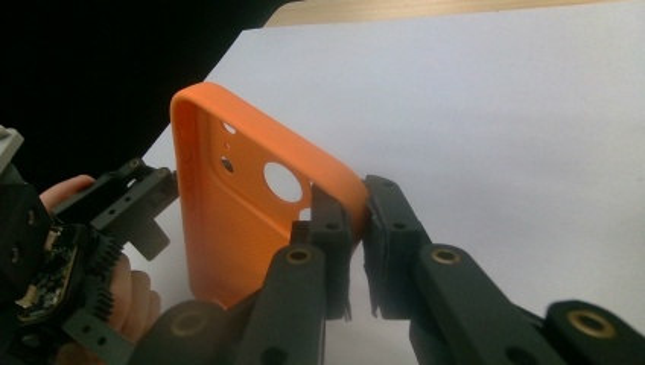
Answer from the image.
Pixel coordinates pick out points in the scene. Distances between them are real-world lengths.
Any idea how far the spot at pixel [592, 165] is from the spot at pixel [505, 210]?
0.061m
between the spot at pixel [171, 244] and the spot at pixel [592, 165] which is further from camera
The spot at pixel [171, 244]
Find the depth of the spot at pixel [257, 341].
0.049m
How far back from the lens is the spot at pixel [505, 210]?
0.223m
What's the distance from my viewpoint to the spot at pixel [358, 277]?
0.240m
